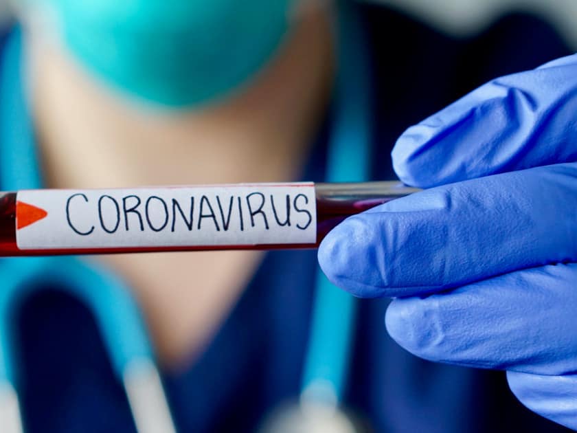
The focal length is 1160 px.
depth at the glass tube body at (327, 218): 0.22 metres
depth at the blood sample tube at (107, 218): 0.22 metres
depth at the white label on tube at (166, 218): 0.22 metres
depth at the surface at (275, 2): 0.28 metres
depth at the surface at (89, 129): 0.31 metres
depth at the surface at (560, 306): 0.22 metres
